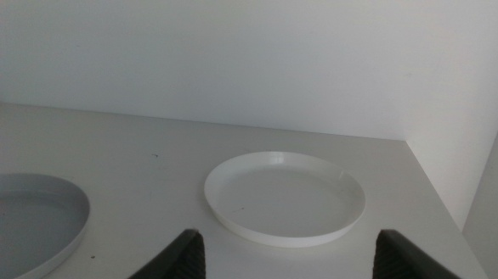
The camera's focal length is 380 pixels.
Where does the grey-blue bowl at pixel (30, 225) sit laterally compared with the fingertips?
241mm left
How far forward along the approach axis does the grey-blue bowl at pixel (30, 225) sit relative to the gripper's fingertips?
225mm
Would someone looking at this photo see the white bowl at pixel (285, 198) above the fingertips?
yes
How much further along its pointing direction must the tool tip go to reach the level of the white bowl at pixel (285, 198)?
312mm
